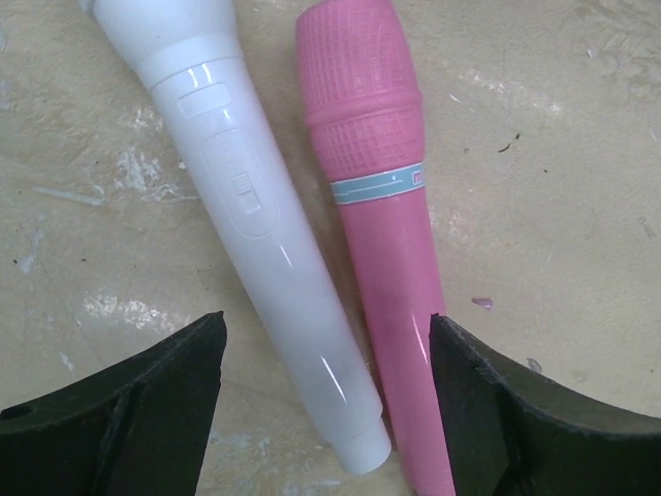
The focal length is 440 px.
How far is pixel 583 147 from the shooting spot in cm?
20.7

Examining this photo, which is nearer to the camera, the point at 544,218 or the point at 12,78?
the point at 12,78

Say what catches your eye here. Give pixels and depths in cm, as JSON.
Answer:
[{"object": "pink microphone", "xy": [381, 207], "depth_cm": 16.2}, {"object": "white microphone", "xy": [247, 207], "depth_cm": 15.7}]

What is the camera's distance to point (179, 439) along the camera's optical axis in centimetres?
10.9

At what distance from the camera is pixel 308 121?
0.540 feet

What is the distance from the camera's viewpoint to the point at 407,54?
159mm

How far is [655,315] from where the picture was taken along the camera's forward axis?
0.223m

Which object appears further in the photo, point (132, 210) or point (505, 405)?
point (132, 210)

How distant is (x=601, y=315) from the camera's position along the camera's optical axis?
219mm

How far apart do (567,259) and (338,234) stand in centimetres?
11.5

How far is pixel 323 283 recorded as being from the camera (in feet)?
0.566

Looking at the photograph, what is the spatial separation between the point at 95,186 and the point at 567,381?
24.0 cm

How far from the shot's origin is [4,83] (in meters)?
0.176

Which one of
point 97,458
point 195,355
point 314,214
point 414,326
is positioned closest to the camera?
point 97,458

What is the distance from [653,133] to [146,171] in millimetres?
238

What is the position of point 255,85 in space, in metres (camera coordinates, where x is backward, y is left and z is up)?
(-0.187, 0.031, 0.068)

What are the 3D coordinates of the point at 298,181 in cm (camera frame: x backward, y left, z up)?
(-19.3, 1.3, 2.9)

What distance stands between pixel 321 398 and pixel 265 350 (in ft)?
0.126
